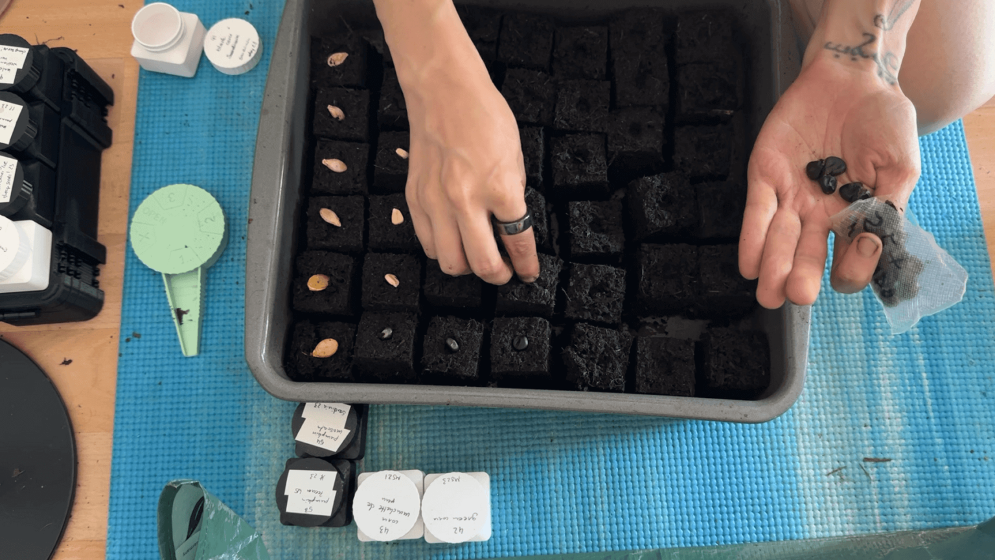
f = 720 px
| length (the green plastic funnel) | 0.140 m |
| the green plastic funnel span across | 0.076 m |
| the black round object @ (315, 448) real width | 0.047 m |
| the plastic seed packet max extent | 0.085 m |
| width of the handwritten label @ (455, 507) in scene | 0.049 m |
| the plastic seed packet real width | 0.049 m |
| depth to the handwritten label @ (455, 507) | 0.532 m |
